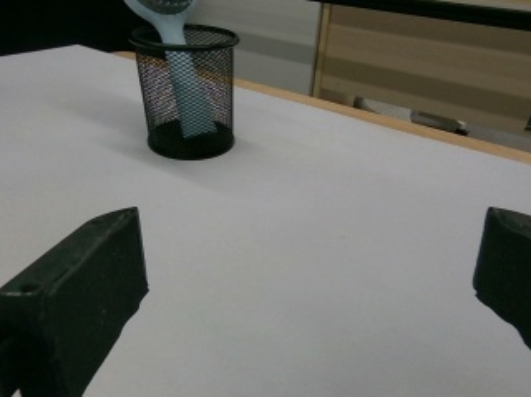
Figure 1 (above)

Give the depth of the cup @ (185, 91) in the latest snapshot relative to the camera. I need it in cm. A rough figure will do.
About 29 cm.

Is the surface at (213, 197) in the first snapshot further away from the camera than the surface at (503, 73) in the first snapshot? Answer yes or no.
no

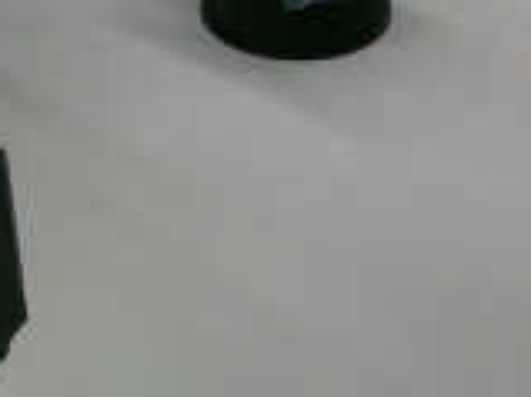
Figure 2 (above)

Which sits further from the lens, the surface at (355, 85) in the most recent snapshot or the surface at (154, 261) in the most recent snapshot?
It's the surface at (355, 85) in the most recent snapshot.

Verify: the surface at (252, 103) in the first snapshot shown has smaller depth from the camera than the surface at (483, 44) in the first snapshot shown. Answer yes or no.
yes

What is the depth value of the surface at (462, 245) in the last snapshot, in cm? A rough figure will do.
It's 21 cm away.

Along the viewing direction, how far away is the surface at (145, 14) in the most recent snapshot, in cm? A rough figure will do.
31 cm.

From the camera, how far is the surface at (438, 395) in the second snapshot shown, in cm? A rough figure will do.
It's about 18 cm away.

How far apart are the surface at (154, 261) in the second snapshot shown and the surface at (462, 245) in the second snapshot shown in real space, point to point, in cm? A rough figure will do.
Around 9 cm.

